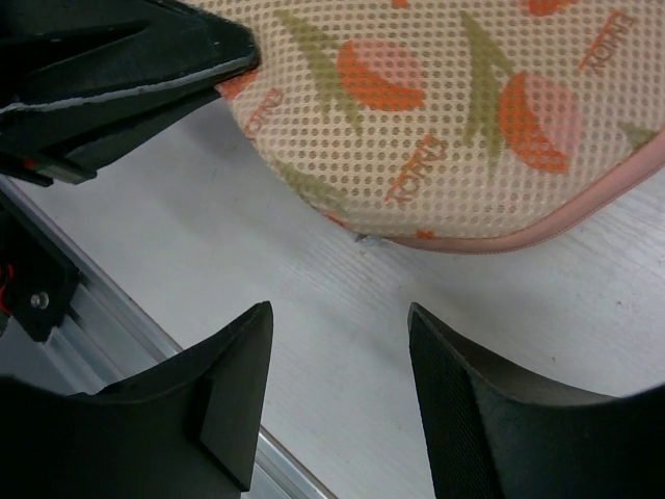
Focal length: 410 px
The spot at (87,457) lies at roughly 2.0 in from the camera.
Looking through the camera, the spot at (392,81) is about 4.8 in away.
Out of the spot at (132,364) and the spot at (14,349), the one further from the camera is the spot at (14,349).
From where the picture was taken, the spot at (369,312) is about 8.9 in away.
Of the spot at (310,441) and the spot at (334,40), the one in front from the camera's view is the spot at (334,40).
